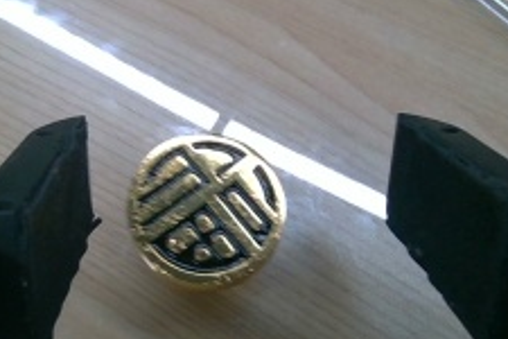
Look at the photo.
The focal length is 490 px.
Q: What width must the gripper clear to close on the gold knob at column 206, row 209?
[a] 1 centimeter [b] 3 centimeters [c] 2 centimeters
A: [b] 3 centimeters
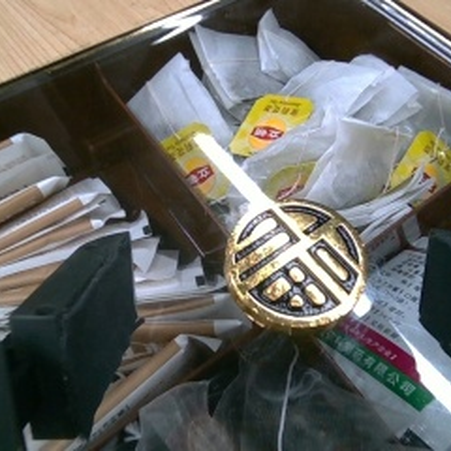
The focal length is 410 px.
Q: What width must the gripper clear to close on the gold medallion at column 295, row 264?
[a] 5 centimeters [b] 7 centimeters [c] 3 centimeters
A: [c] 3 centimeters
